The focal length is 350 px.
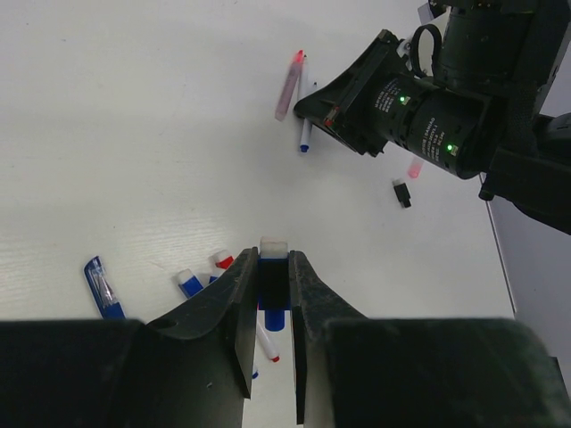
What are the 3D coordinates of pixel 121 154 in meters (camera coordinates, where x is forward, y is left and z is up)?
(0.281, 0.135, 0.052)

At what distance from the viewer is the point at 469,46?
21.9cm

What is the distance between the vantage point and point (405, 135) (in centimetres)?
27.9

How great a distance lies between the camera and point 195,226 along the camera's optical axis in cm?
30.4

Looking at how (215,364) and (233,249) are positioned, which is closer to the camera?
(215,364)

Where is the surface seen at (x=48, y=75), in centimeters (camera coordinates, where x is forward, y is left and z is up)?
(26.2, 18.2, 10.9)

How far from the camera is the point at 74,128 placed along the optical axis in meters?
0.265

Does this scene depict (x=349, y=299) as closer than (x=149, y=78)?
No

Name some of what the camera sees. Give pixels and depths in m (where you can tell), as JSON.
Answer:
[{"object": "short pen", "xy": [274, 247], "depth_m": 0.142}, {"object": "red cap", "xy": [224, 260]}, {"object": "blurred pink cap", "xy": [415, 168], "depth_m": 0.504}, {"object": "black cap", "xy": [401, 193], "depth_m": 0.466}, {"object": "blue cap", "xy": [189, 283], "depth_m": 0.280}]

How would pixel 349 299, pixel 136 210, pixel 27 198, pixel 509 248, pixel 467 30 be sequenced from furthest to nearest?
pixel 509 248, pixel 349 299, pixel 136 210, pixel 27 198, pixel 467 30

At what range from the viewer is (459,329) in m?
0.033

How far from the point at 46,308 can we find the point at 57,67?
182mm

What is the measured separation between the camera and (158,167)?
0.971ft

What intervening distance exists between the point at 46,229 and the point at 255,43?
28.3 cm

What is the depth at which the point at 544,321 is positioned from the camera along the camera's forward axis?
2.014 feet

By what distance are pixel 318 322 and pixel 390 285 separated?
0.378 m

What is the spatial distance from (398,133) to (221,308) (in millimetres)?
245

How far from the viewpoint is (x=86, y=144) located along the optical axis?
26.8 centimetres
